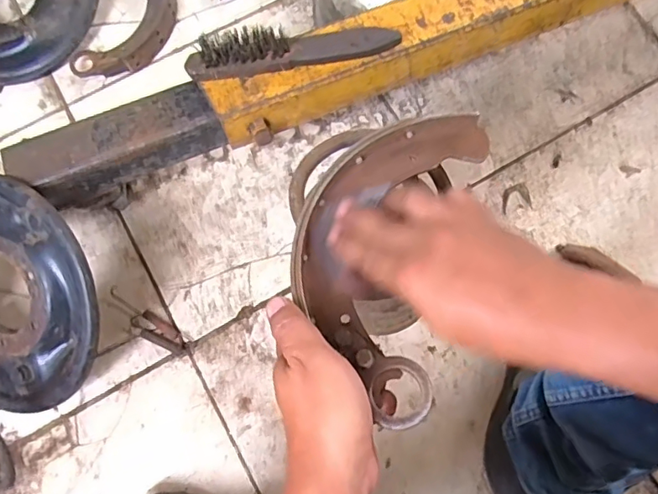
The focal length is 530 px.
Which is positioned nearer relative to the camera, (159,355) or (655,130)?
(159,355)

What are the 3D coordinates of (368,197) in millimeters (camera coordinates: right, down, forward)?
(29, -35, 383)

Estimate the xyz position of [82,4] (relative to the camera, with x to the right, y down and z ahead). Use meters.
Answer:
(-0.354, -0.348, 0.766)

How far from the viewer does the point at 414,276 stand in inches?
12.02

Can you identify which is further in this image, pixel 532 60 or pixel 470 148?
pixel 532 60

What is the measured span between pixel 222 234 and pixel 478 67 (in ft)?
1.437

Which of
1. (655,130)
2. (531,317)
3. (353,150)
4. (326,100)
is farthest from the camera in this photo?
(655,130)

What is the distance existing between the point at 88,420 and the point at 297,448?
479 mm

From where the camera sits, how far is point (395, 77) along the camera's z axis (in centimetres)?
63.3

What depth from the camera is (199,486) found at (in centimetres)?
63.0

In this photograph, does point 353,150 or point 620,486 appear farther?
point 620,486

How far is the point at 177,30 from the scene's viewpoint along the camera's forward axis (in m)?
0.794

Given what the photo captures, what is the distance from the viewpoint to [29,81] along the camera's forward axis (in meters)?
0.771

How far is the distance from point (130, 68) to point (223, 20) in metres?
0.157

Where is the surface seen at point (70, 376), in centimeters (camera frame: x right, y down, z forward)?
(-27.9, 14.0, 57.5)

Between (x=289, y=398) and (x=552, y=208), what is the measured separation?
0.548 metres

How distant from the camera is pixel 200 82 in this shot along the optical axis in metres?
0.586

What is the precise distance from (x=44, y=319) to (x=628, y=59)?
0.851 metres

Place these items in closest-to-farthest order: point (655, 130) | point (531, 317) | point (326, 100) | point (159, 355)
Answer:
point (531, 317) < point (326, 100) < point (159, 355) < point (655, 130)

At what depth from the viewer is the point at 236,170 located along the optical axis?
0.736 m

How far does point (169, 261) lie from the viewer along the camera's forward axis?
0.704m

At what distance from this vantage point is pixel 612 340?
256mm

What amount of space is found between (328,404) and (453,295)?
90 millimetres
